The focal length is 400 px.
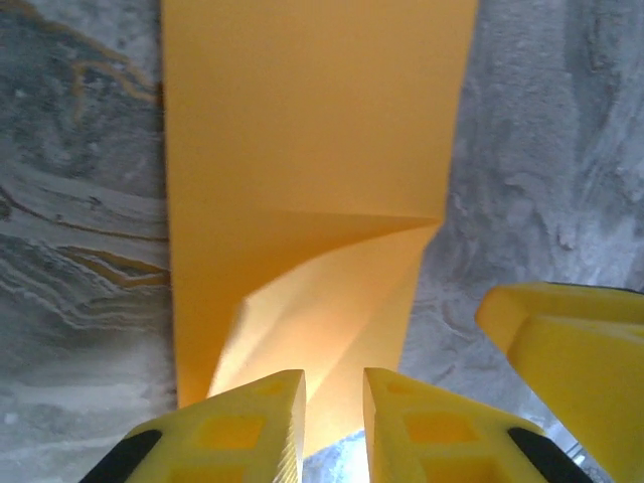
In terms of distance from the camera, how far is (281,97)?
96 mm

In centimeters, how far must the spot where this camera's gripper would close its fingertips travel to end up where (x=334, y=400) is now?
6.5

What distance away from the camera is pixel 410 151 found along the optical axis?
13.1 cm

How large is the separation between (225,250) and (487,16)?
0.115m

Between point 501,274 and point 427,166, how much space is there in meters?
0.098

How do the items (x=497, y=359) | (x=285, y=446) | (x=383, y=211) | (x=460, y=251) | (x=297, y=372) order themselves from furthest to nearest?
(x=497, y=359) > (x=460, y=251) > (x=383, y=211) > (x=297, y=372) > (x=285, y=446)

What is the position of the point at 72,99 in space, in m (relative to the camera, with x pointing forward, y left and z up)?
(0.071, 0.046, 0.026)

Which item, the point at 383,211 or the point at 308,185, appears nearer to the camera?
the point at 308,185

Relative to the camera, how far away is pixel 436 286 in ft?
0.558

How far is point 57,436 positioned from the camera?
0.299 feet

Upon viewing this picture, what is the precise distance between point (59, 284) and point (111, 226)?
15 millimetres

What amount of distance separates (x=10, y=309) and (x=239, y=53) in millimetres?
70

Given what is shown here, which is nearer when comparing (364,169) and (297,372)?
(297,372)

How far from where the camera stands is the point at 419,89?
123 millimetres

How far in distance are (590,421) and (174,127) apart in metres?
0.114

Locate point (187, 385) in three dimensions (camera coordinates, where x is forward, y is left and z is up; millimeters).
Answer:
(108, 38, -39)

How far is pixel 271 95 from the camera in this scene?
0.094 m

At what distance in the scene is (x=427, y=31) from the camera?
0.385 ft

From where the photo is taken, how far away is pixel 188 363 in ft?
0.345

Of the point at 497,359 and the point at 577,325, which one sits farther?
the point at 497,359

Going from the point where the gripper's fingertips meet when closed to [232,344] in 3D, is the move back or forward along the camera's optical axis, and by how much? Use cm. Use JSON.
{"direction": "forward", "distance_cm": 1.8}

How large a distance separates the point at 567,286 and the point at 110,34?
0.166 meters

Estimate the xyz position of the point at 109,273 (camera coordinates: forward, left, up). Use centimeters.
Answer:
(8.6, 4.8, -0.7)

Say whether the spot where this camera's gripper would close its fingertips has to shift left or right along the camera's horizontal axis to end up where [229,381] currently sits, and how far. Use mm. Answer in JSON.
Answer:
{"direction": "left", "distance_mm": 30}

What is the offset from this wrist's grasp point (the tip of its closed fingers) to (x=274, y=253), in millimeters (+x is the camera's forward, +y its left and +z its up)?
(17, 16, 32)

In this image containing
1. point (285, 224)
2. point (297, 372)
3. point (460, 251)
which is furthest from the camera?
point (460, 251)

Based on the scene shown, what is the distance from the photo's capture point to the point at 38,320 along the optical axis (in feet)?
0.264
